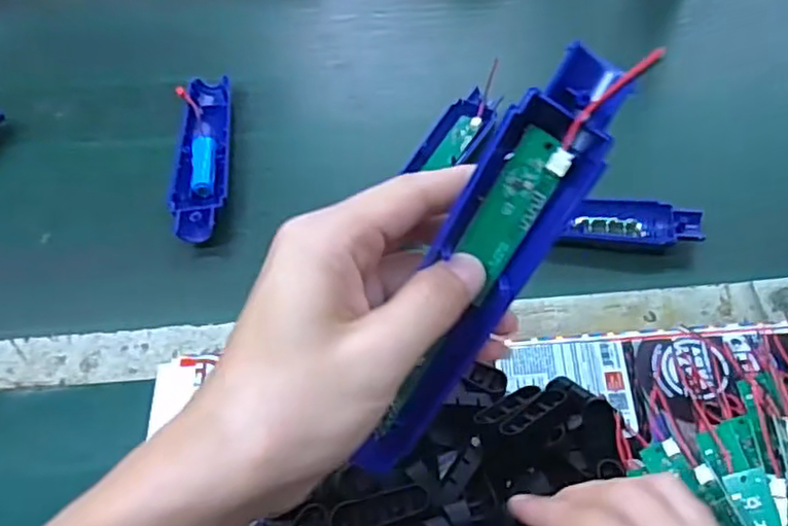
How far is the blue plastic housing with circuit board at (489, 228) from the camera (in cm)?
25.9
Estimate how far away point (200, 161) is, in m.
0.508
